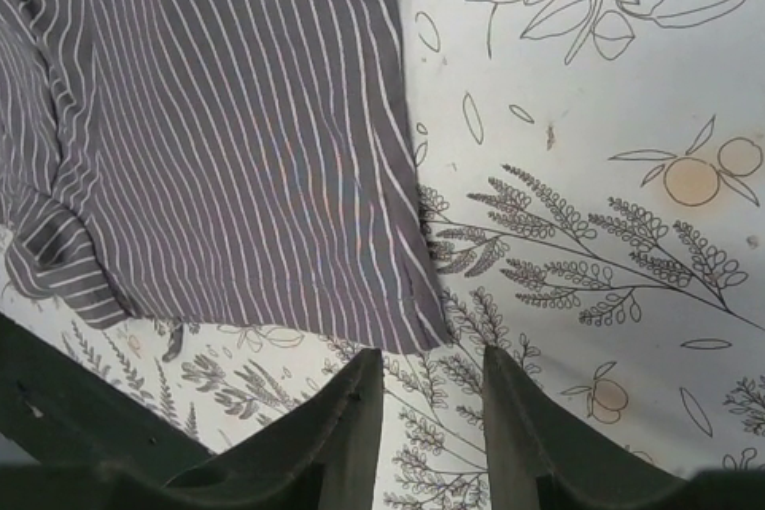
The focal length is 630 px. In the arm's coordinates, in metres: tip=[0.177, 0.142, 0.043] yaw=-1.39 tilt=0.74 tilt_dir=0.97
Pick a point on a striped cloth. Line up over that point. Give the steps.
Striped cloth: pixel (167, 73)
Spot straight below the gripper: (499, 312)
Offset right in the picture ≈ -0.131 m
Offset up in the picture ≈ 0.061 m
Picture right, in the arm's axes = (cos(yaw), sin(yaw)) = (cos(-1.39), sin(-1.39)) = (0.180, -0.984)
Picture up, in the arm's axes = (-sin(yaw), cos(yaw)) = (0.984, 0.180)
Move = offset right · picture right + offset up · picture up = -0.131 · (0.180, -0.984) + 0.061 · (0.984, 0.180) = (0.036, 0.140) m
Target = tip + move = (0.177, 0.142) + (0.036, 0.140) = (0.213, 0.282) m
Length of the move = √(0.036² + 0.140²) = 0.145 m
Lined up before the move (within 0.02 m)? 0.145 ≥ 0.02, so no
